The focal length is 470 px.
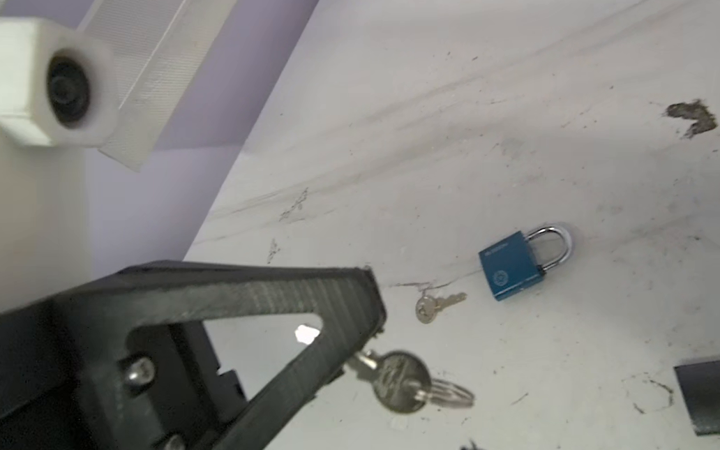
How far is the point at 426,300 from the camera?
1.232 ft

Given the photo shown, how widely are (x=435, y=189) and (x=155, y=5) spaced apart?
0.41m

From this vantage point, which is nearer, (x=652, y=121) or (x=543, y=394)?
(x=543, y=394)

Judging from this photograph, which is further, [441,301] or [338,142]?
[338,142]

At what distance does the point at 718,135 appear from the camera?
29.0 centimetres

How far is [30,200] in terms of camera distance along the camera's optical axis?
13.4cm

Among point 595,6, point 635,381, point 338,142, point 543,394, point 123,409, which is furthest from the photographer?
point 338,142

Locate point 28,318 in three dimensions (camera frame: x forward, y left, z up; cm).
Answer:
(11.3, 7.9, -2.1)

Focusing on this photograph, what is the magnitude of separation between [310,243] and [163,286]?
37.0 centimetres

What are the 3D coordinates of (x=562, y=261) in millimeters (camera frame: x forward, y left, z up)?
(318, -137, -23)

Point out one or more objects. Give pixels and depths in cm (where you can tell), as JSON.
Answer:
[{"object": "large blue padlock", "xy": [517, 266], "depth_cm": 32.5}, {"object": "silver key", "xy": [398, 380]}]

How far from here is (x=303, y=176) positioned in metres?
0.55

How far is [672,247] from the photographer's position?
0.927 ft

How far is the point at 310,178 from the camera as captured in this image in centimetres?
53.7

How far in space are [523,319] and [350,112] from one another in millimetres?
307

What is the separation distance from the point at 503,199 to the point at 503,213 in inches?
0.45

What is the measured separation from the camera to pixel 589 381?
0.930ft

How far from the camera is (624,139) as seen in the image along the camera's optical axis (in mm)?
327
